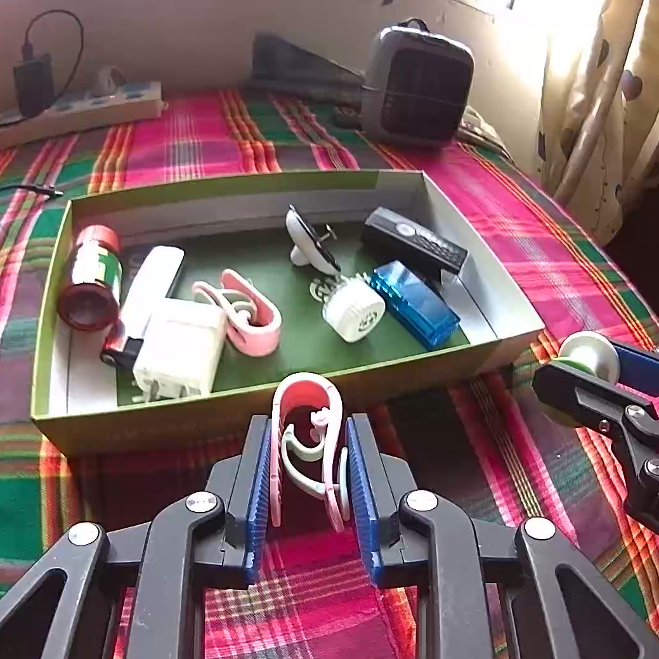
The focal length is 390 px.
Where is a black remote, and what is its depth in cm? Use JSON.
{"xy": [413, 245], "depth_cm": 22.4}
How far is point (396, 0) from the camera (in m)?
0.403
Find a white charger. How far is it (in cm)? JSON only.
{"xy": [184, 337], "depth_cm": 16.2}
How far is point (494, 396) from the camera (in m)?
0.192
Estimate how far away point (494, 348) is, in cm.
17.7
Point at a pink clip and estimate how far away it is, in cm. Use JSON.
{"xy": [255, 339], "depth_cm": 17.6}
